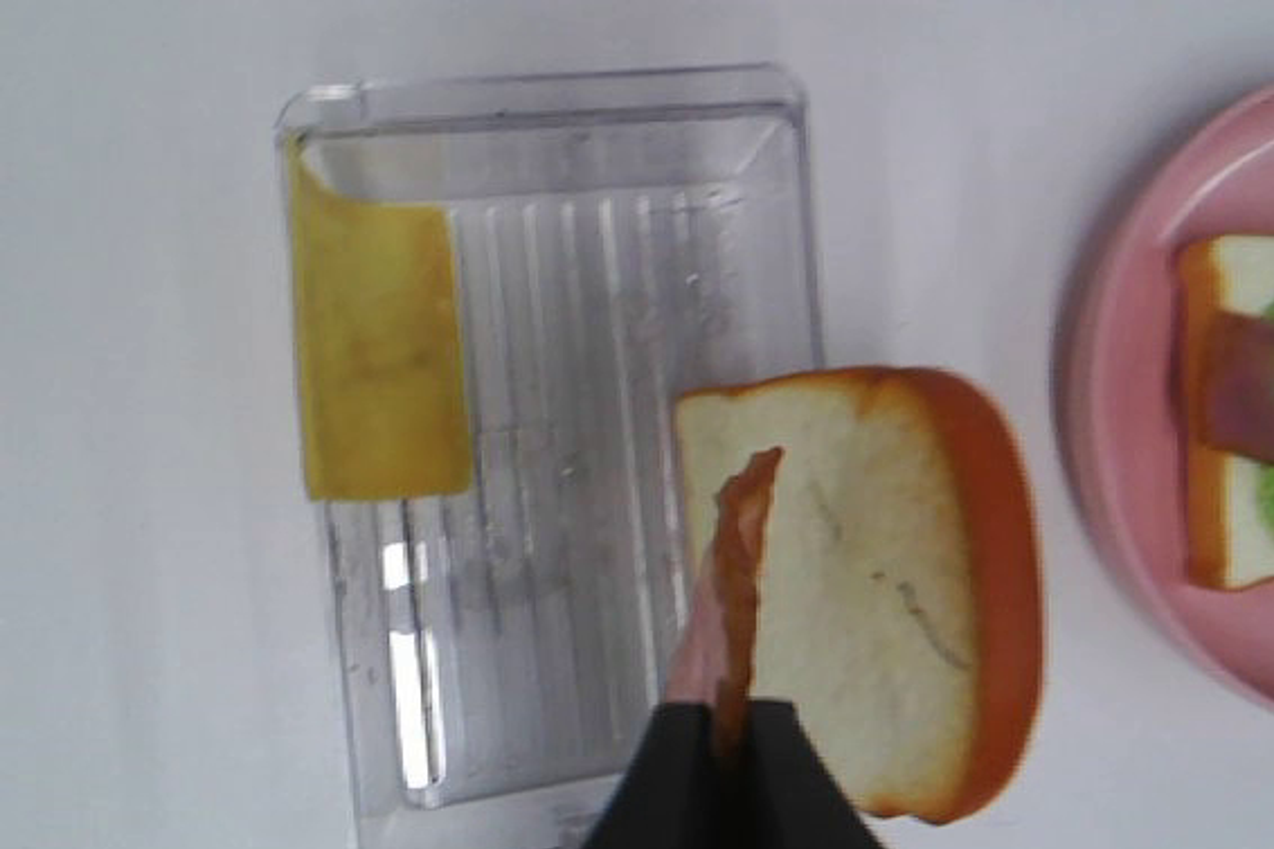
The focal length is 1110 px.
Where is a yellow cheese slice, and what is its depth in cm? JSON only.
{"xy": [377, 325], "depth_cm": 30.2}
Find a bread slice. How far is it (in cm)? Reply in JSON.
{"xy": [896, 636], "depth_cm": 23.7}
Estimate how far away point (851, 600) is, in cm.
25.1
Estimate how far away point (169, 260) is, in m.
0.308
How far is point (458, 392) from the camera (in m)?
0.322
